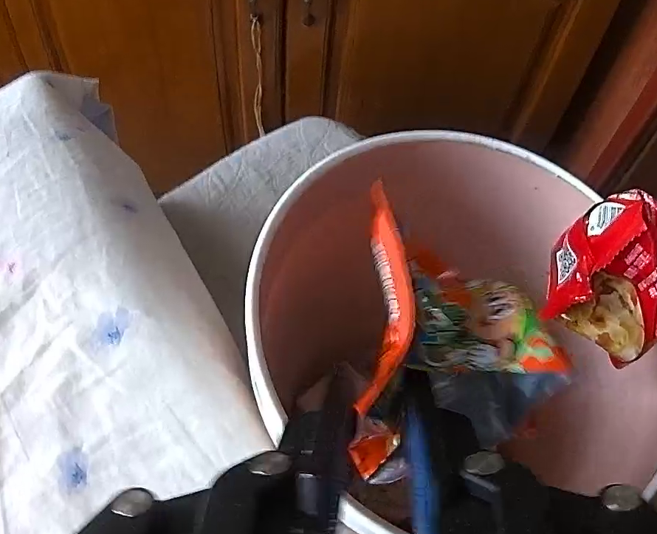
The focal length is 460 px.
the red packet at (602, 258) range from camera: 126 mm
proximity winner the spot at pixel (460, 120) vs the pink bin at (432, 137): The pink bin at (432, 137)
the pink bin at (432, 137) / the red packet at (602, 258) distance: 117 mm
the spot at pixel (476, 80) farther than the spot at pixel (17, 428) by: 462 mm
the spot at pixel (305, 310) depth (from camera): 248 mm
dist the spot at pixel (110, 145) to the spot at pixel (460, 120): 574 mm
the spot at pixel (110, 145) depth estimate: 267 mm
